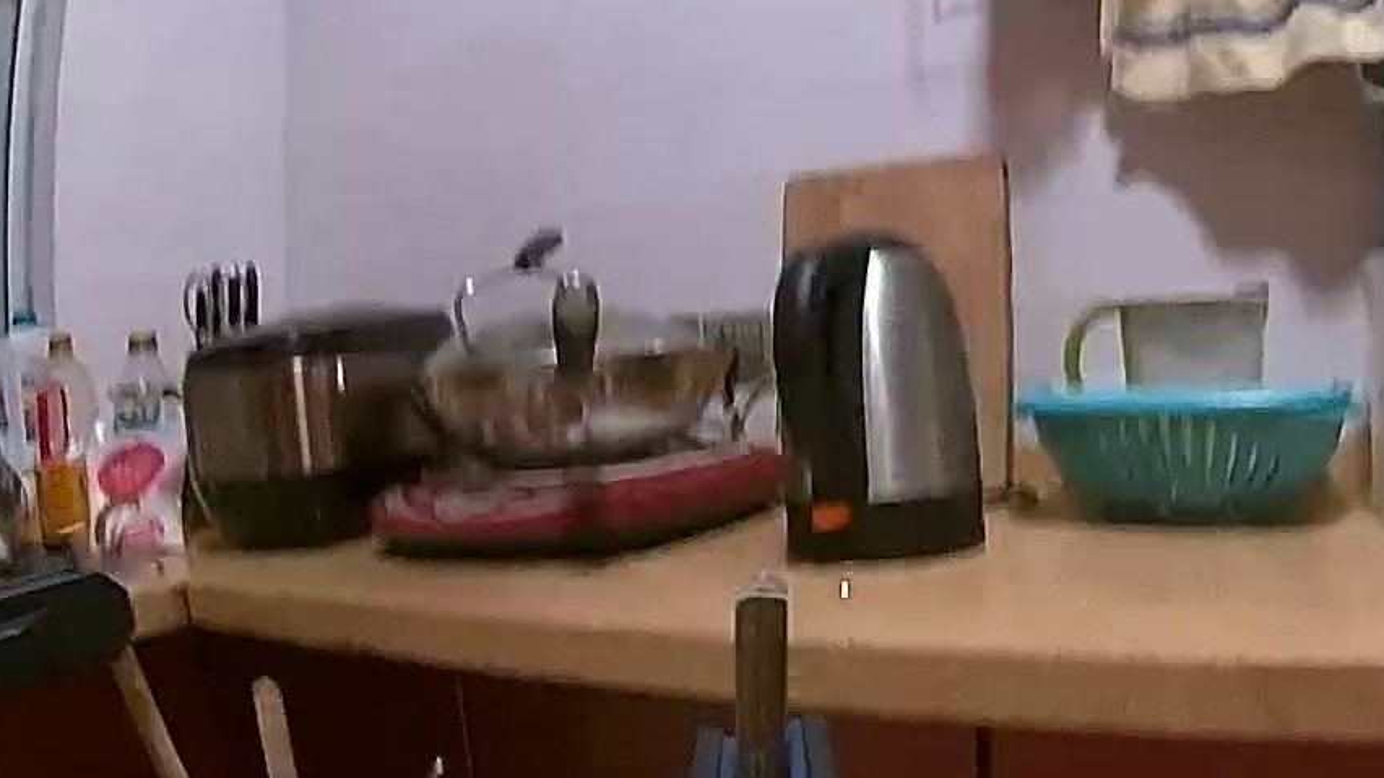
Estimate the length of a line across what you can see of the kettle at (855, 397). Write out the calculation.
Actual span ~ 13.8 cm
Edges: (779, 404), (970, 387)
Span in pixels = sqrt((970 - 779)**2 + (404 - 387)**2) = 192 px
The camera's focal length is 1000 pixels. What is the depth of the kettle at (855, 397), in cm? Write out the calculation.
Depth = focal length * actual span / span in pixels = 1000 * 13.8 / 192 = 71.9 cm
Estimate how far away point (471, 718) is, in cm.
65.8
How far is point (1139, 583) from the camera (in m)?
0.560
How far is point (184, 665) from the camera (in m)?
0.807
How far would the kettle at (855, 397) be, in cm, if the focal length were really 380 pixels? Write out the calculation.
Depth = focal length * actual span / span in pixels = 380 * 13.8 / 192 = 27.3 cm
